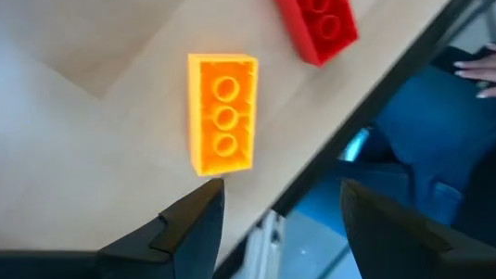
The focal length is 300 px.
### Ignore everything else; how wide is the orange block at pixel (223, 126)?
3.8 cm

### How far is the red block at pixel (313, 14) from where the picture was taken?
16.8 cm

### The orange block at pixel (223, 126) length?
6.7 cm

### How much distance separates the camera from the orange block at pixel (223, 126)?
16.6 cm

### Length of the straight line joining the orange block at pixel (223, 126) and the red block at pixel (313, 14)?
8.0 cm

